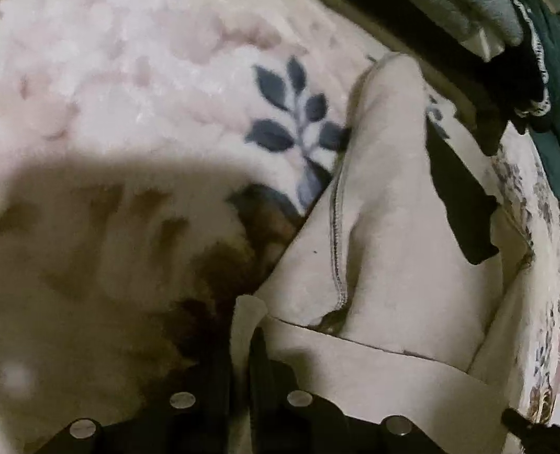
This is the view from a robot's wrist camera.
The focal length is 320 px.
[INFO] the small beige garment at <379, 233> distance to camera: 15.4 cm
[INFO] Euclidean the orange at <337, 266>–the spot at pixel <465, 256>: not in frame
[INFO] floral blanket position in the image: <107, 71>
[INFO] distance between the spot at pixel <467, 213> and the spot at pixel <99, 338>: 28.5 cm
